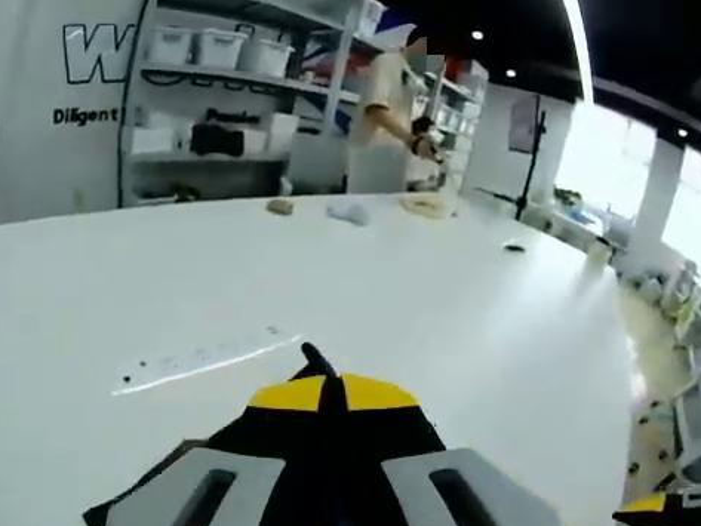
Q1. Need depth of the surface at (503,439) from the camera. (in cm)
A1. Roughly 35.2 centimetres

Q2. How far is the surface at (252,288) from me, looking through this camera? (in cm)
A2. Roughly 57.5 centimetres

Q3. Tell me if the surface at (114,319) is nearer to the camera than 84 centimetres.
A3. Yep

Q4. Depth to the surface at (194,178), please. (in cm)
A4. Roughly 198.0 centimetres

